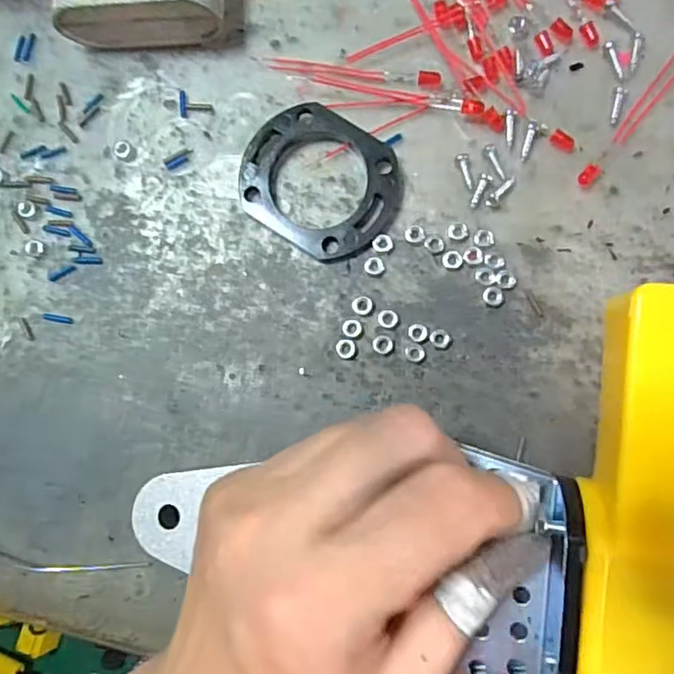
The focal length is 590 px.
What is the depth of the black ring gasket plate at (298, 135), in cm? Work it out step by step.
Endpoints: (250, 139), (390, 226)
Real size ≈ 6.1 cm
Size in the image = √((390 - 250)² + (226 - 139)²) = 165 px
Depth = focal length × real size / size in the image = 590 × 6.1 / 165 = 21.8 cm
